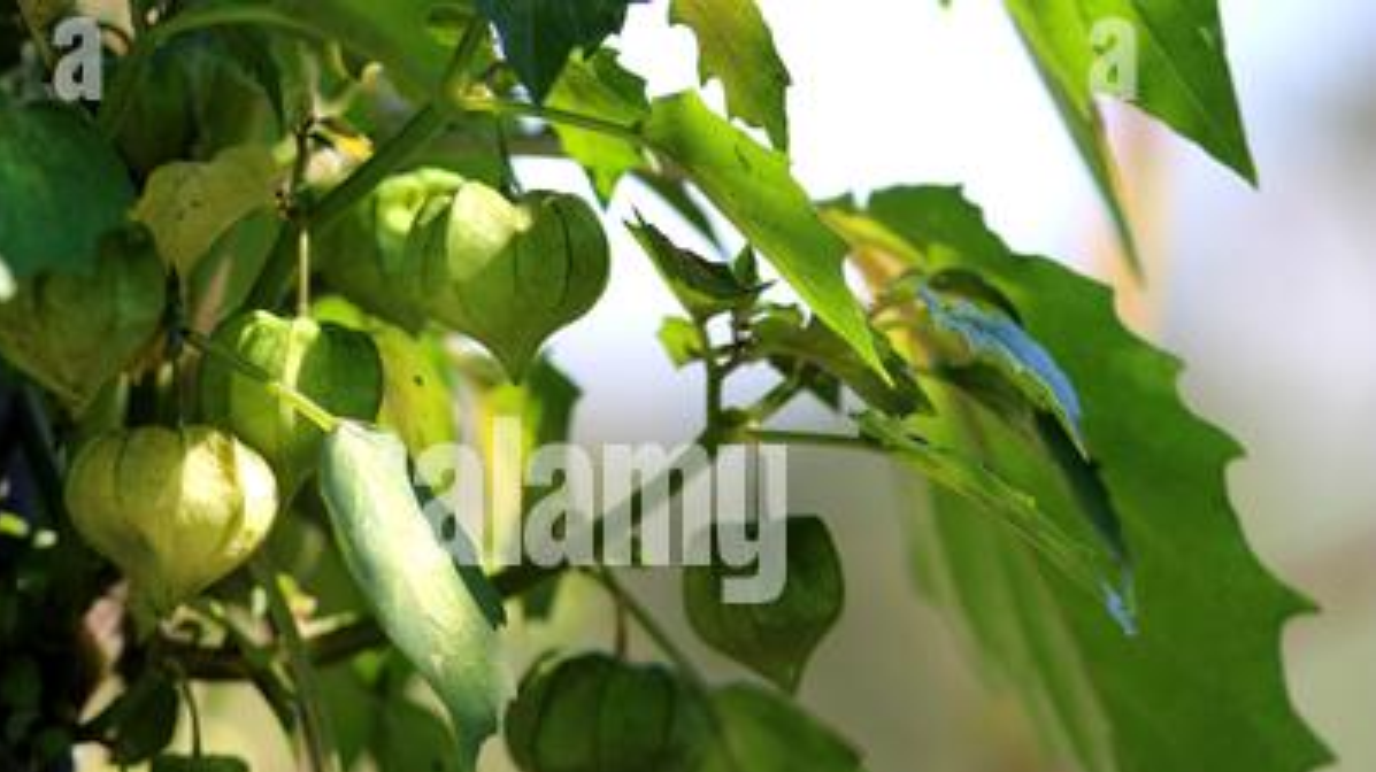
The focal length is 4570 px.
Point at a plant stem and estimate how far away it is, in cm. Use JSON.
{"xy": [374, 635], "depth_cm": 61.9}
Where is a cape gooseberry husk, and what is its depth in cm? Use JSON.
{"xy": [170, 508], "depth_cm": 52.8}
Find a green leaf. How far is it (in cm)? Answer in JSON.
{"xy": [1194, 618], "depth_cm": 65.6}
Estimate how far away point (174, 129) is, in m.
0.588
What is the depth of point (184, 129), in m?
0.590
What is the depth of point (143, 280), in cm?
52.9
